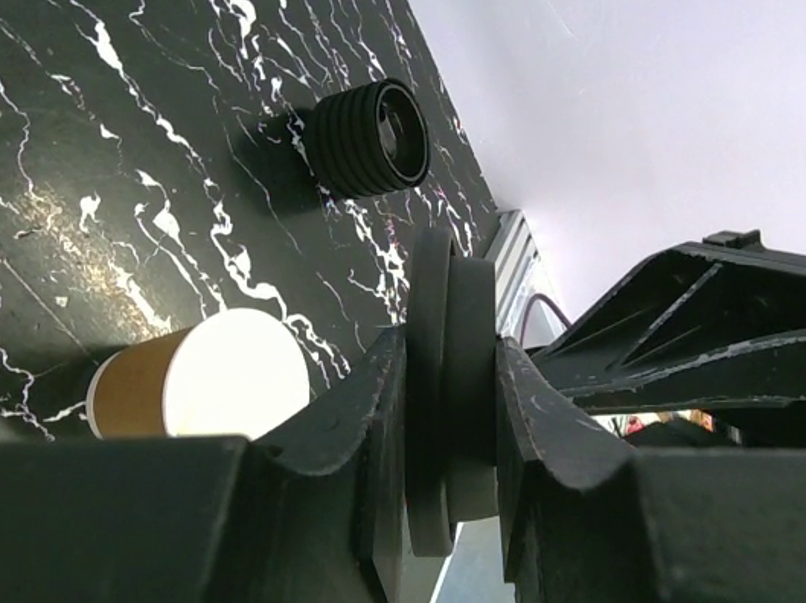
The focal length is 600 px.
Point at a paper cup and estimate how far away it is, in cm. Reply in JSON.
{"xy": [229, 375], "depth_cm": 29.1}
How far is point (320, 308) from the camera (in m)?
0.49
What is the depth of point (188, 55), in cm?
40.5
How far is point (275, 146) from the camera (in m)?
0.47
